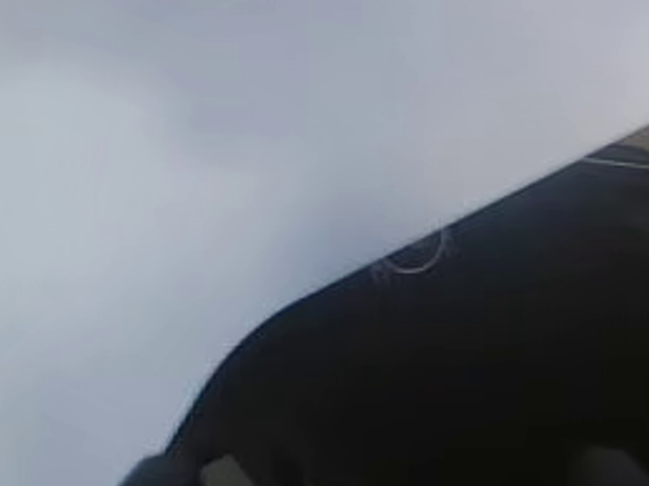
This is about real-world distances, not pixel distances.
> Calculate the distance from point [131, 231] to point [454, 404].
46.0 centimetres
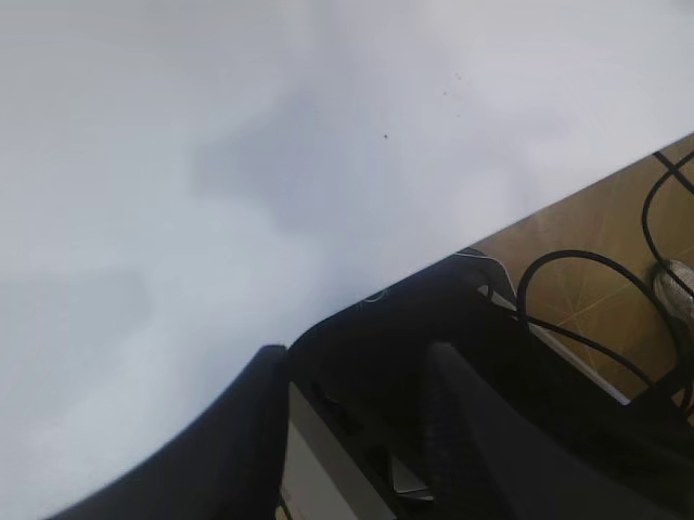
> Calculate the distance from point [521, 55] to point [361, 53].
9.1 centimetres
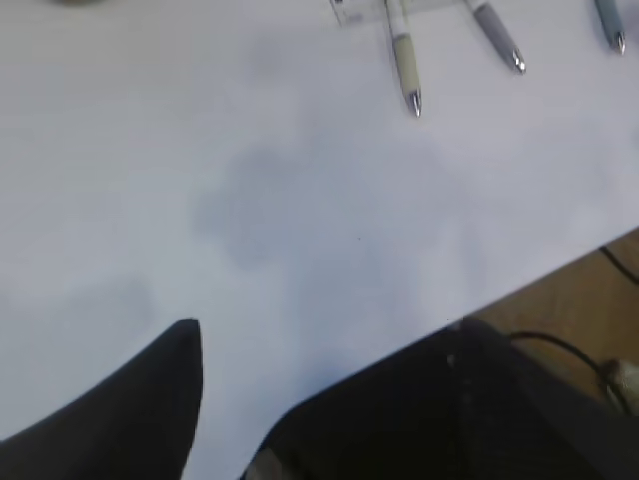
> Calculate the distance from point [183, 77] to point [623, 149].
31.3 centimetres
